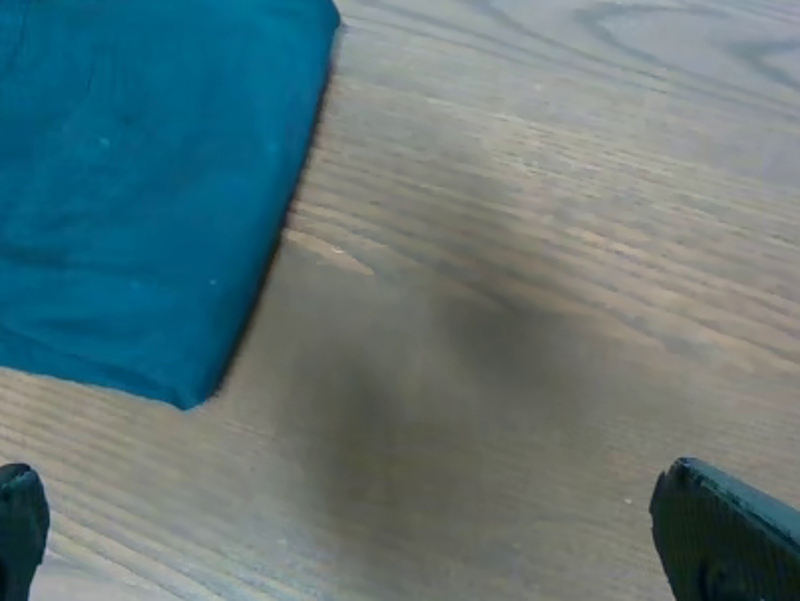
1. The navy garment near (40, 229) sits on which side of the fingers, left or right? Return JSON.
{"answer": "left"}
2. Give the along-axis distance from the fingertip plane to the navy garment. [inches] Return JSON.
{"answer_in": 9.4}
